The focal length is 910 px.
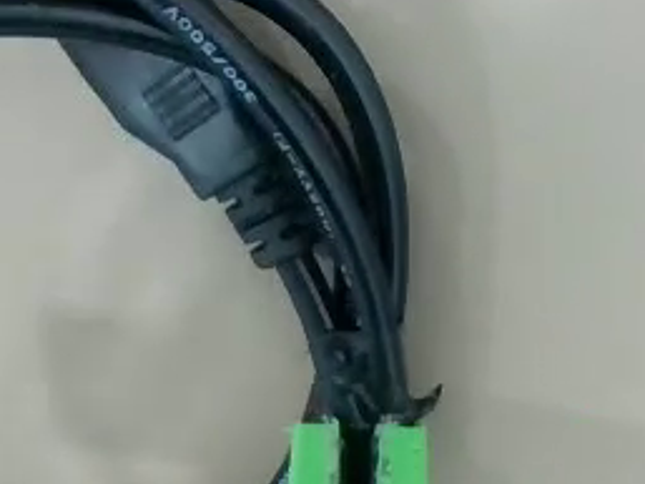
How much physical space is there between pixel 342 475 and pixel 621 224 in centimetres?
6.2

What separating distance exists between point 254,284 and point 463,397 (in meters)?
0.042

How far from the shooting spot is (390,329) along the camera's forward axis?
5.69 inches

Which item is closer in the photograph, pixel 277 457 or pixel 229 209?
pixel 229 209

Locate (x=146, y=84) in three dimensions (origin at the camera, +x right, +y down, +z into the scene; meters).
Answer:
(-0.027, -0.024, 0.138)

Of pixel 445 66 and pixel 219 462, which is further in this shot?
pixel 219 462

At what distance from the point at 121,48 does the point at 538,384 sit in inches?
3.58

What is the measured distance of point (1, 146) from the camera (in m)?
0.163

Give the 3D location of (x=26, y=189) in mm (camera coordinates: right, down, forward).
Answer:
(-55, -10, 164)

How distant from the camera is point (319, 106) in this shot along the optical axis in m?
0.145

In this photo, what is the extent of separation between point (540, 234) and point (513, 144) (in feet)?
0.053

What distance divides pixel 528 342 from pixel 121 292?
0.074 metres

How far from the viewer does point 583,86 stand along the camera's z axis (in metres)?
0.143

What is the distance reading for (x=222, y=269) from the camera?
16.2 cm

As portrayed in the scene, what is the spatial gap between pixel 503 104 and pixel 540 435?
6.1 centimetres

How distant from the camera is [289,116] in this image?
0.132 meters

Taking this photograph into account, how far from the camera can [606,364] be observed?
155 mm

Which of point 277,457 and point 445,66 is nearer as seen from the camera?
point 445,66

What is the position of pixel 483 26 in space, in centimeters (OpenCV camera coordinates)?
(2.5, -3.5, 14.3)

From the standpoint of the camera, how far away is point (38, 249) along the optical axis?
0.167 metres

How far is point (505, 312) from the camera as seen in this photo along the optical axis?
0.510ft
